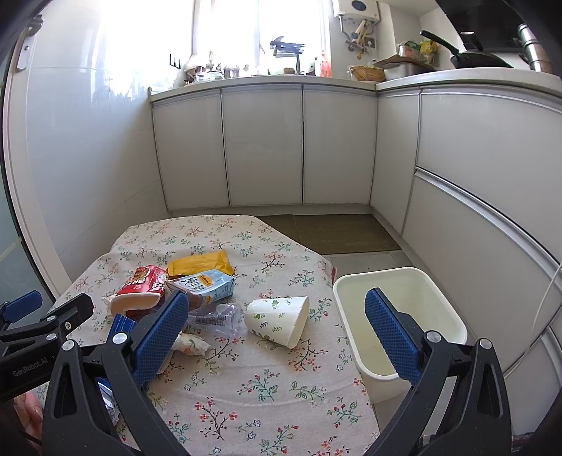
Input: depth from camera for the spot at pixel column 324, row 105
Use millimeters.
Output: 920 mm
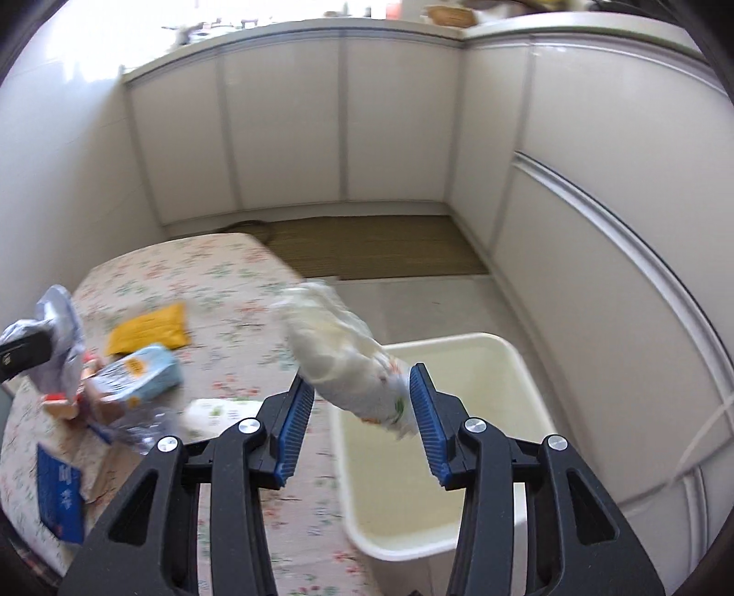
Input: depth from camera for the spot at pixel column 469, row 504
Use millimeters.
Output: 52 mm
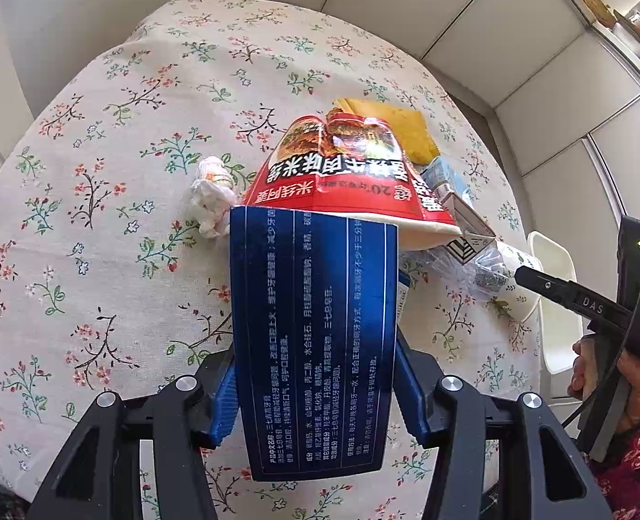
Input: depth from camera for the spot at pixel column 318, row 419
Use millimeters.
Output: 91 mm
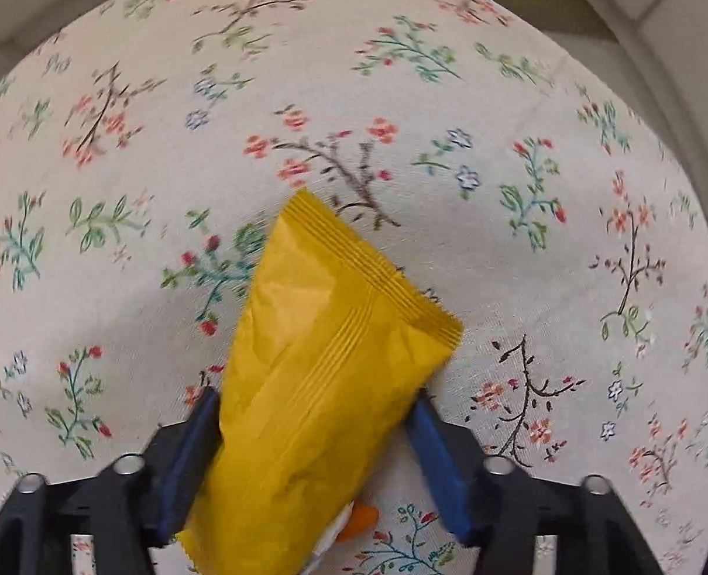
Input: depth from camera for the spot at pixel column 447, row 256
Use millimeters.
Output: 103 mm
